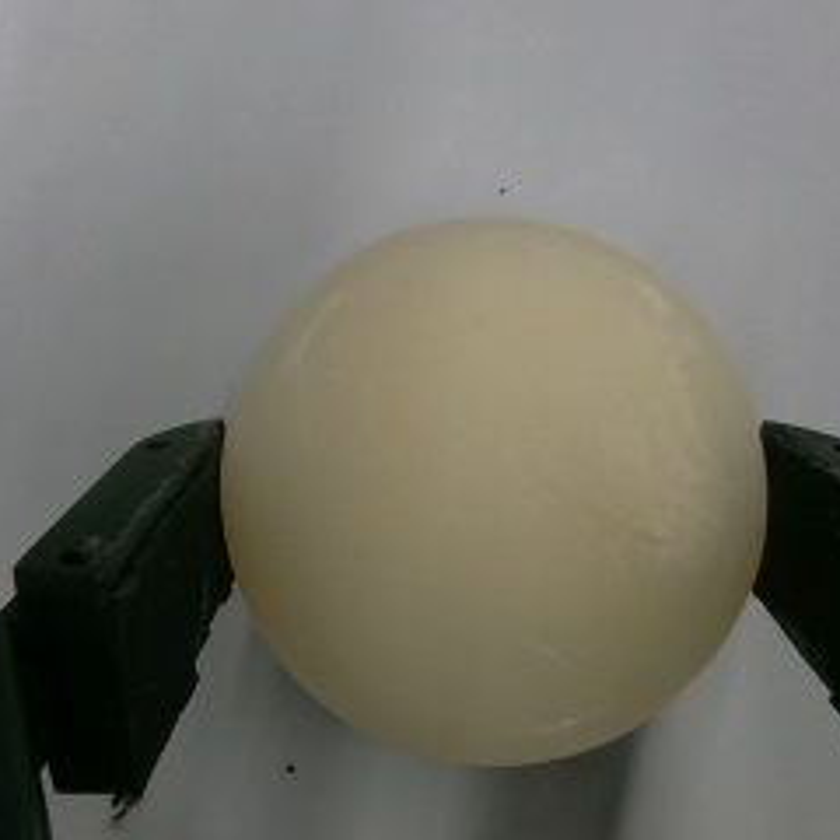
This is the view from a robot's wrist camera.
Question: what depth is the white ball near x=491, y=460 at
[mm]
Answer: Around 76 mm.

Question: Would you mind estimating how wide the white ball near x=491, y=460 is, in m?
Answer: 0.056 m, roughly.

